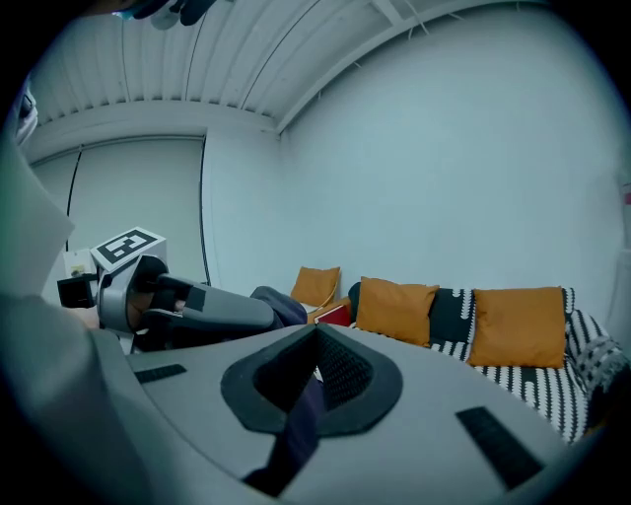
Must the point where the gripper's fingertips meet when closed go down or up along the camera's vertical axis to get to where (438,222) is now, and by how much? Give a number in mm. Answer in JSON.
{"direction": "up", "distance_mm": 229}

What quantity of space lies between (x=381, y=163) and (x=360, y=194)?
0.978 ft

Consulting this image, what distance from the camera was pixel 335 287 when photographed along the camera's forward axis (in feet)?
4.24

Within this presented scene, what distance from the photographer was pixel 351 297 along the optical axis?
1216 millimetres

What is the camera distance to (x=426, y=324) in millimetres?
677

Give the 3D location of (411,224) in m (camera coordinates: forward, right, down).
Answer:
(0.899, 0.636, -0.178)

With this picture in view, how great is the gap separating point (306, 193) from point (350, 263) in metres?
0.91

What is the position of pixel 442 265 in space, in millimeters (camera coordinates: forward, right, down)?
(765, 778, 94)

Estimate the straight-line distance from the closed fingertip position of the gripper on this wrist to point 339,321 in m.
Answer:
1.05

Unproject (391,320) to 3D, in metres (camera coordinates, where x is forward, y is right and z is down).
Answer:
(0.809, 0.458, 0.425)

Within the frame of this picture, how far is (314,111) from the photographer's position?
55.11 inches

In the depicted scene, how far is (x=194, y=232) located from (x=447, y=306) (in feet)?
7.35

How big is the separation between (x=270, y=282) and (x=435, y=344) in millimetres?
1614

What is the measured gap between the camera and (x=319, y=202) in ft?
4.84

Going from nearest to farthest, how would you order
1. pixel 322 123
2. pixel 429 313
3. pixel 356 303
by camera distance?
pixel 429 313
pixel 356 303
pixel 322 123

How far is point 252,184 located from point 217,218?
566mm

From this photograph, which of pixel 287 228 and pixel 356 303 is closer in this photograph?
pixel 356 303

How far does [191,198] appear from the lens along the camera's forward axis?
130.2 centimetres

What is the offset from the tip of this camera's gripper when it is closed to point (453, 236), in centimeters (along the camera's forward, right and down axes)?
(59.9, 81.8, -14.0)

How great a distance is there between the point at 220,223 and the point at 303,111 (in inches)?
68.68

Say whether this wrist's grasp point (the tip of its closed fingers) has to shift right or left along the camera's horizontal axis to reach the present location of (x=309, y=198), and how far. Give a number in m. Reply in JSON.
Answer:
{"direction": "left", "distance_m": 0.081}

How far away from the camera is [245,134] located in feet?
4.93

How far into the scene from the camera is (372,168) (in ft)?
3.45

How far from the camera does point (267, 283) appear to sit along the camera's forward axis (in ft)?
5.43

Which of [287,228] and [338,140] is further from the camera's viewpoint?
[287,228]

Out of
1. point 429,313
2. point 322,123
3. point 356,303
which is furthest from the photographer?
point 322,123
